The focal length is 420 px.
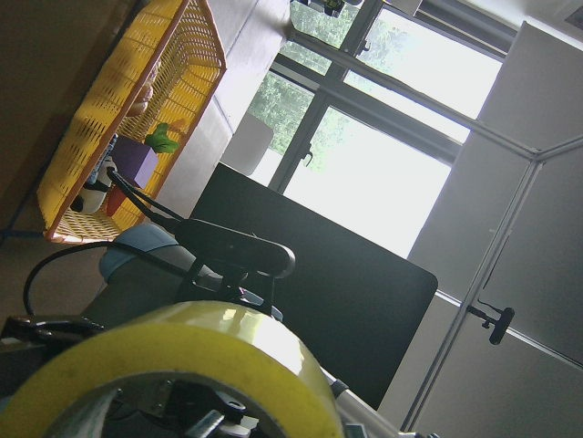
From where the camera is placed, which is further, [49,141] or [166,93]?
[166,93]

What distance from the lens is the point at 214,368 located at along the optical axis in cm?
13.3

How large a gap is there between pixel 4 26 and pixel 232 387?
448 mm

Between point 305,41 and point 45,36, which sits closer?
point 45,36

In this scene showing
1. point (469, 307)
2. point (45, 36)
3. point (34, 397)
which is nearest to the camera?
point (34, 397)

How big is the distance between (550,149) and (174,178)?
1.169 metres

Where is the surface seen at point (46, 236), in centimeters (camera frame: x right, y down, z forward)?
(-31.3, 1.9, 53.8)

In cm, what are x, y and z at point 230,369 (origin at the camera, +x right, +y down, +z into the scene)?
(-1.9, 4.6, 13.3)

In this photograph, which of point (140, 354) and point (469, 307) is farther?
point (469, 307)

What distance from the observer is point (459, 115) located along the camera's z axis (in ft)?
4.692

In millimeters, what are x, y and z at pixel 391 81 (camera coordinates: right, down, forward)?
(334, -471, 1428)

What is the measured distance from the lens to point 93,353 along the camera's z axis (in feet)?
0.384

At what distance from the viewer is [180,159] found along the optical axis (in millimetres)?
1052

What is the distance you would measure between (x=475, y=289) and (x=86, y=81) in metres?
1.226

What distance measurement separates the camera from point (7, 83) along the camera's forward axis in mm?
444

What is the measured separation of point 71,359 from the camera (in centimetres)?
11.7

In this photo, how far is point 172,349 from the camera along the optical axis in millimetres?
133

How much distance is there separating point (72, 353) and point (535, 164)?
1.567 metres

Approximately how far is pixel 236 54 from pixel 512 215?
0.994 meters

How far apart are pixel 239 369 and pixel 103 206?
0.712 metres

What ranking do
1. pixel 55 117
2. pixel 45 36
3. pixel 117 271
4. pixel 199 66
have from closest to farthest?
1. pixel 117 271
2. pixel 45 36
3. pixel 55 117
4. pixel 199 66

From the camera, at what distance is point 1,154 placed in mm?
485

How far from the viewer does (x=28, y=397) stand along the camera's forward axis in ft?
0.355
